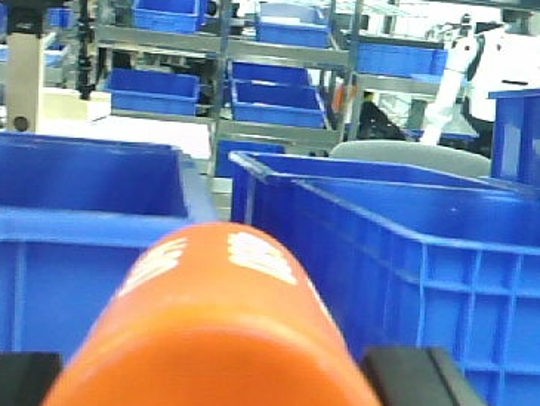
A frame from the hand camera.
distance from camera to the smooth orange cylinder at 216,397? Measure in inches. Approximately 3.2 in.
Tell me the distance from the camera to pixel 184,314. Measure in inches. Approximately 3.3 in.
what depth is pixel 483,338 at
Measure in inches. Approximately 18.8 in.
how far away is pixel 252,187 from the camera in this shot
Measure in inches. Approximately 36.4 in.
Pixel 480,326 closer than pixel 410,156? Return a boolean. True
